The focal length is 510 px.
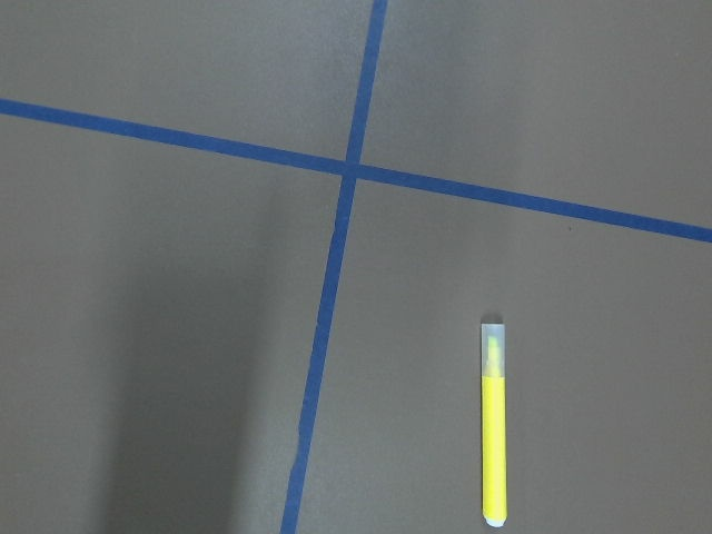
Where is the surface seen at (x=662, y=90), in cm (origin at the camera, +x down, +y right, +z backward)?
(-12.9, 22.6, -37.8)

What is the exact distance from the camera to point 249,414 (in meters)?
0.347

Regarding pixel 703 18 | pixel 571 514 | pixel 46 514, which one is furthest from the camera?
pixel 703 18

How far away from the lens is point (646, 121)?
37.6 centimetres

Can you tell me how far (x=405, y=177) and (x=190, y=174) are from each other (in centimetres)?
14.9

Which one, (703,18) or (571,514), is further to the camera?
(703,18)

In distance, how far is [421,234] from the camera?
36.1 centimetres

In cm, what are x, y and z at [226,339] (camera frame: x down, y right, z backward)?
(5.1, -8.8, -34.9)

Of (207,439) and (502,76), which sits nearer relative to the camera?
(207,439)

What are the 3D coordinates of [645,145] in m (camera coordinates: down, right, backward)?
(-0.088, 0.212, -0.375)

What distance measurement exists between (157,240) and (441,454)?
244 millimetres

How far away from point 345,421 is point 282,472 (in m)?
0.054

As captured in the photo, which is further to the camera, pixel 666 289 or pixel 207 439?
pixel 666 289

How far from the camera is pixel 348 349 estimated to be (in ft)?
1.161

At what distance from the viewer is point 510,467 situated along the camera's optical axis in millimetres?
358

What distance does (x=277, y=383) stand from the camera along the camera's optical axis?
1.147ft

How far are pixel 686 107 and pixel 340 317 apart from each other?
0.980 feet

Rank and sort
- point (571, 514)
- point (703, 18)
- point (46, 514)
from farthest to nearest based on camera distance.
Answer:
point (703, 18) → point (571, 514) → point (46, 514)

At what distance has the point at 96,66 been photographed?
0.352 metres

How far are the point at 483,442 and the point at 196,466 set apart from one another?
196 mm

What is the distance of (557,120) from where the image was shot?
372 mm

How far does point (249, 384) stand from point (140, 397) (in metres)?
0.073

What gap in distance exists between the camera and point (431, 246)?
0.361m
